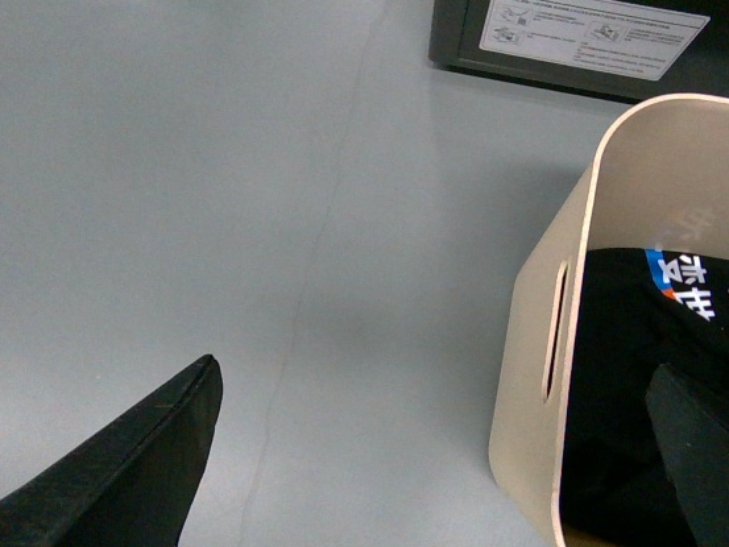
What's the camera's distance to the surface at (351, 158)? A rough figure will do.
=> approx. 51 cm
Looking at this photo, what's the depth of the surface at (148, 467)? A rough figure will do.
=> approx. 7 cm
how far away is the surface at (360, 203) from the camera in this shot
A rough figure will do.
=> approx. 50 cm
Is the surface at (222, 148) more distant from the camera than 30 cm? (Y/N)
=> Y
